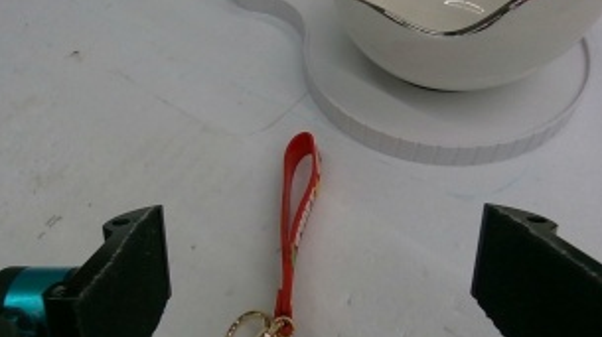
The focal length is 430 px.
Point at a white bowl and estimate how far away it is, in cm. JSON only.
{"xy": [458, 32], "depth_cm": 18.0}
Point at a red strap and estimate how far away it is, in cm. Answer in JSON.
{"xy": [301, 148], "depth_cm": 23.8}
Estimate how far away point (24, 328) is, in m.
0.069
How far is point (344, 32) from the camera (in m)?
0.277
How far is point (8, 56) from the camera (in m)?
0.317
